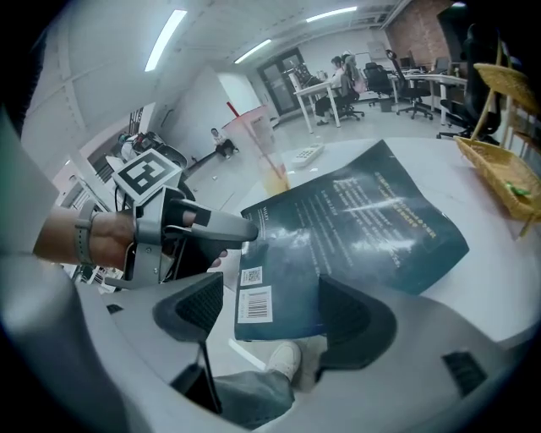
what depth is the point at [202, 127] at Answer: Roughly 3.64 m.
Is it more than 5.9 m from the camera to the point at [218, 147]? Answer: No.
Between the point at [178, 199] and the point at [369, 114], how far is it? Answer: Roughly 3.31 m.
Depth estimate for the point at [214, 243], please. Answer: Roughly 0.17 m.
How far off is the point at [191, 115] from whoever took this picture? Answer: Roughly 3.37 m.
how far between the point at [218, 147] and the point at [202, 127] Answer: Roughly 1.20 m.
